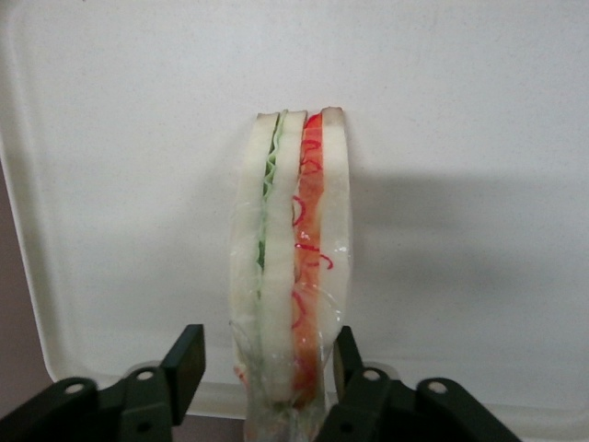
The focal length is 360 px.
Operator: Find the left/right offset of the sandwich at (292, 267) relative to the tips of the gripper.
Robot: Measured left/right from the fingertips, the sandwich at (292, 267) sits 1.0 cm to the right.
